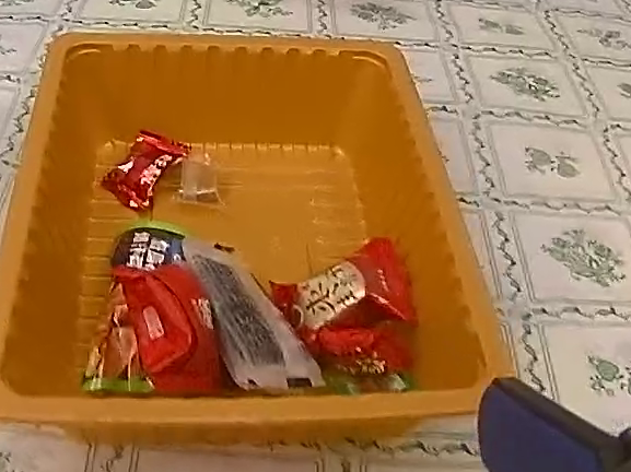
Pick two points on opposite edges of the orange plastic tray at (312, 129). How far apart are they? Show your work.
Real size: about 21.3 cm
Opposite edges: (4, 232), (470, 247)
Apparent size = sqrt((470 - 4)^2 + (247 - 232)^2) = 466 px
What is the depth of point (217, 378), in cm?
34.7
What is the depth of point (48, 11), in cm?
63.2
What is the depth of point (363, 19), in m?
0.641
